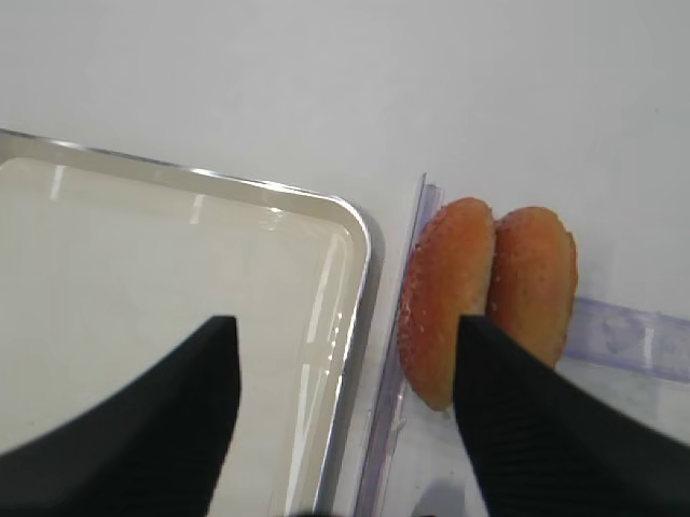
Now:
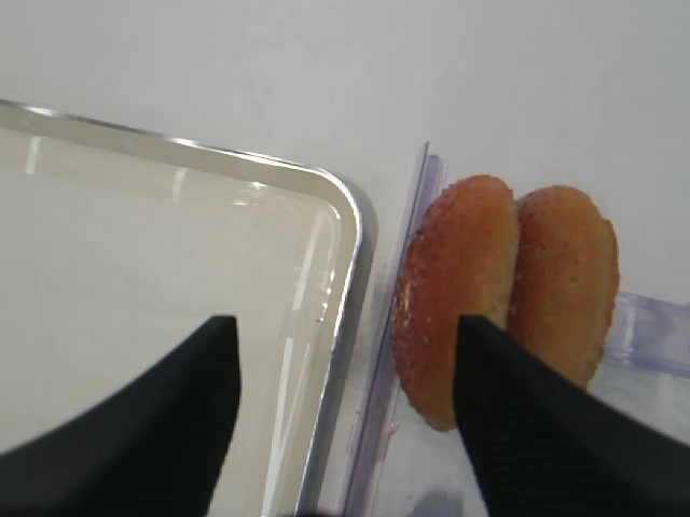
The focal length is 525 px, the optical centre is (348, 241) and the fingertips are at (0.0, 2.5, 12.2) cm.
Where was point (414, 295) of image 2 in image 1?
[413, 295]
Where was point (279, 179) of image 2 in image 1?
[295, 205]
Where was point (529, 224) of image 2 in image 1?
[507, 237]
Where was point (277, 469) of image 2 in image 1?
[299, 463]
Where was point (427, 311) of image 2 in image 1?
[423, 306]
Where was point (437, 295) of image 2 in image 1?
[430, 292]
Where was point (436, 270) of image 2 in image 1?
[429, 273]
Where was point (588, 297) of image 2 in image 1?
[553, 293]
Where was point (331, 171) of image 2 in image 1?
[344, 198]
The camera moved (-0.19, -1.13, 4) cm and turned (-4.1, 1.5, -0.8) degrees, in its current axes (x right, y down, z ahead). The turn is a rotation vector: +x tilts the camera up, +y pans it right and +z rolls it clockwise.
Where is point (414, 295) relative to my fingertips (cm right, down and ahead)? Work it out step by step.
Match in image 1: (413, 295)
Lens distortion: small
Without the rotation = (413, 295) rotated by (4.1, -1.5, 0.8) degrees = (398, 258)
Disparity in y = 258 - 295 = -37 px
Pixels from centre = 258 - 241 = 17 px
Depth = (focal length · move down - pixels from centre · move ahead) / disparity = (525 · (-1.13) - 17 · 4) / (-37) = (-593.25 - 68) / (-37) = -661.25 / (-37) = 17.9 cm
Right of the camera = (x - centre x) · depth / focal length = (414 - 348) · 17.9 / 525 = 2.3 cm
Down from the camera = (y - centre y) · depth / focal length = (295 - 241) · 17.9 / 525 = 1.8 cm
Offset = (right, down, depth) - fingertips = (2.3, 1.8, 17.9) - (0.0, 2.5, 12.2) = (2.3, -0.7, 5.7) cm
Would the fingertips close on that exact spot? no
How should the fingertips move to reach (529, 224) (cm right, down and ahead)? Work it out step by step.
Match in image 1: (507, 237)
Lens distortion: small
Without the rotation = (507, 237) rotated by (4.1, -1.5, 0.8) degrees = (493, 202)
Disparity in x = 493 - 529 = -36 px
Pixels from centre = 493 - 348 = 145 px
Depth = (focal length · move right - pixels from centre · move ahead) / disparity = (525 · (-0.19) - 145 · 4) / (-36) = (-99.75 - 580) / (-36) = -679.75 / (-36) = 18.9 cm
Right of the camera = (x - centre x) · depth / focal length = (529 - 348) · 18.9 / 525 = 6.5 cm
Down from the camera = (y - centre y) · depth / focal length = (224 - 241) · 18.9 / 525 = -0.6 cm
Offset = (right, down, depth) - fingertips = (6.5, -0.6, 18.9) - (0.0, 2.5, 12.2) = (6.5, -3.1, 6.7) cm
Would the fingertips close on that exact spot? no
